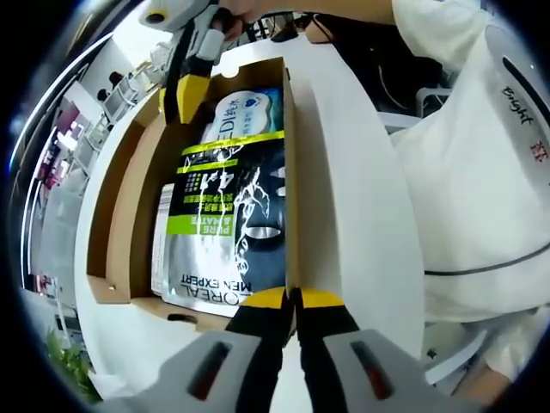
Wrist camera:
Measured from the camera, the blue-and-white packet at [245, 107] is 0.18 m away.
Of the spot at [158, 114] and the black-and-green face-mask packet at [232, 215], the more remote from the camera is the spot at [158, 114].
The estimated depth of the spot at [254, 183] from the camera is 0.15 m.
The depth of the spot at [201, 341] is 0.05 m.
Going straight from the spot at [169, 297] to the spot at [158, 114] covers 0.31 m.
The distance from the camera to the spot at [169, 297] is 0.13 m.
